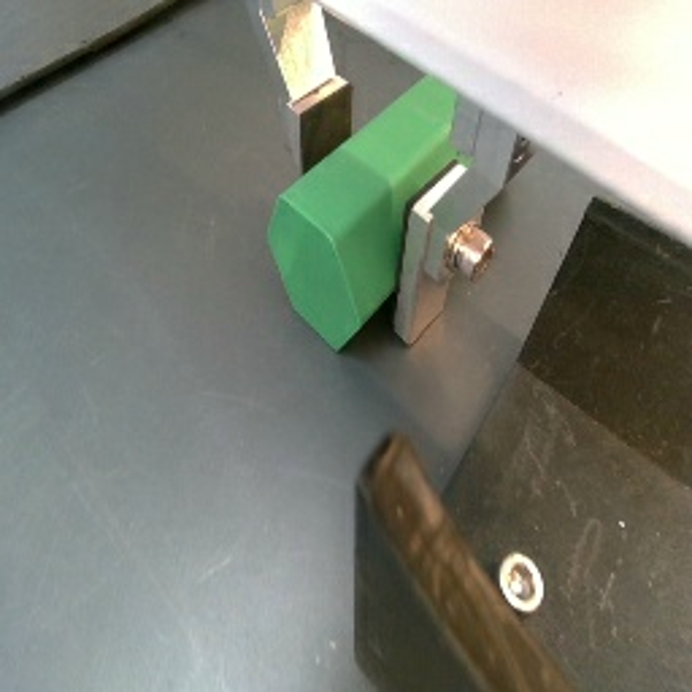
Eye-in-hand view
Please tell me the depth of the spot at (112, 474) as seen from the camera. Use metres.
~0.121 m.
What's the spatial distance between the spot at (250, 390) and the spot at (523, 193) (metres)?
~0.125 m.
Looking at this photo, what's the depth of the spot at (250, 390) (metres)?
~0.132 m.
Is it the case that the spot at (177, 455) lies farther from the camera than the spot at (409, 125)?
No.
Please determine whether the spot at (82, 541) is closer to the camera than the spot at (523, 193).
Yes.
The spot at (85, 174) is how far from the camera (metres)?
~0.187 m.
How far is it from the spot at (409, 125) over to the spot at (112, 474) (metres)?
~0.125 m.
